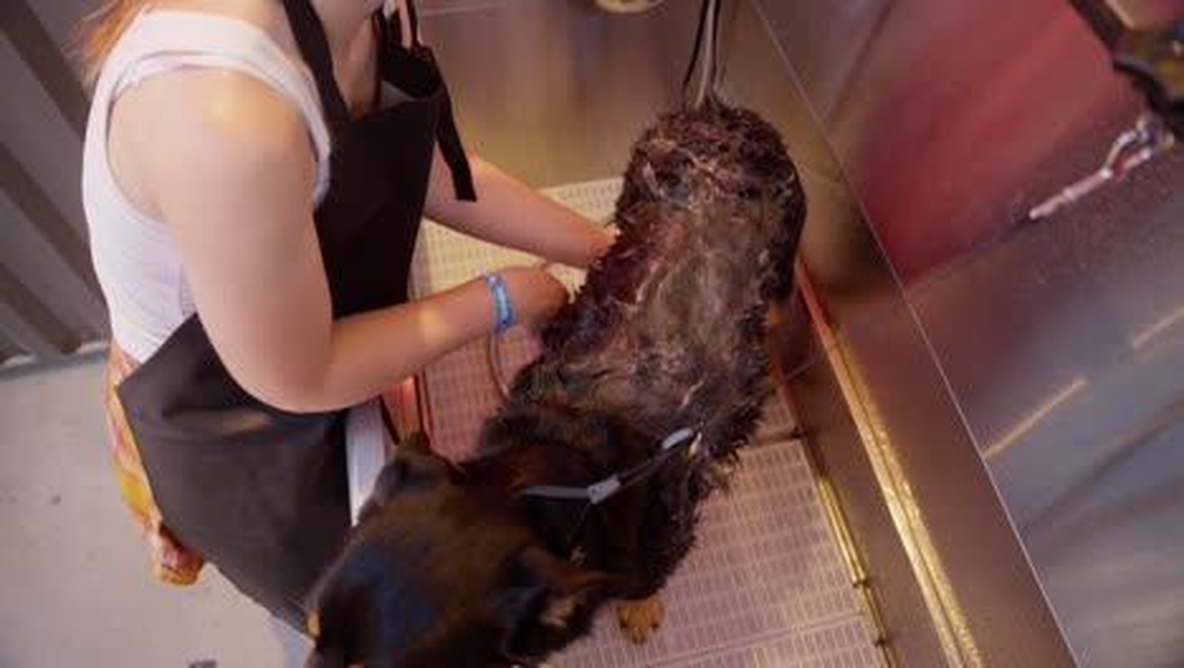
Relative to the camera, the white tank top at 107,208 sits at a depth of 96.7 centimeters.
